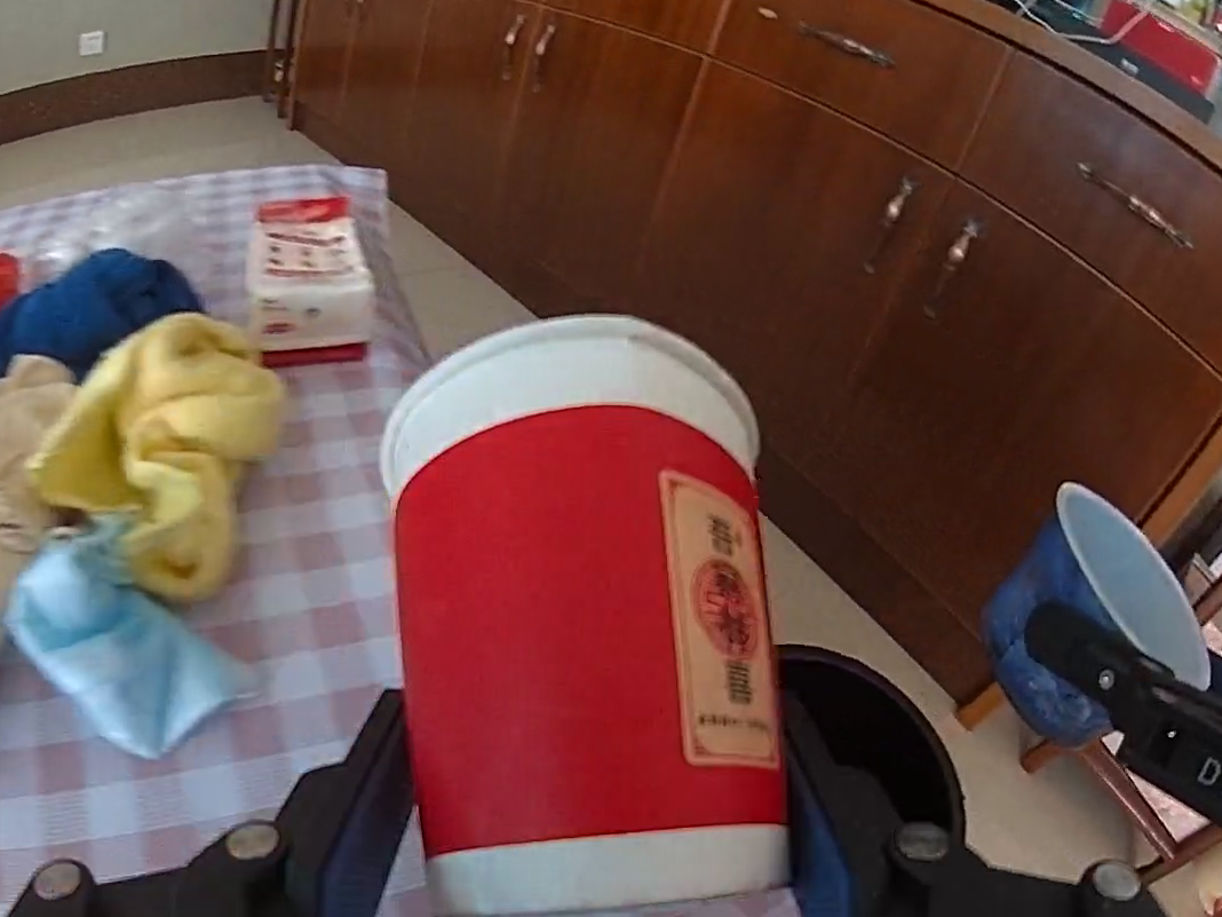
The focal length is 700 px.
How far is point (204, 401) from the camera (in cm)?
18.4
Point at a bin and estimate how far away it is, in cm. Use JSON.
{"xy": [879, 743], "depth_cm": 53.6}
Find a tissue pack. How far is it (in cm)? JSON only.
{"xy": [304, 297], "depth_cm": 25.0}
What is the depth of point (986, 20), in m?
0.502
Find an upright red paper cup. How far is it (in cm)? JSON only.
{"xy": [587, 617], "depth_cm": 8.7}
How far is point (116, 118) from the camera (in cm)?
176.7
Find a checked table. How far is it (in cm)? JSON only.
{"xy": [31, 812], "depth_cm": 12.8}
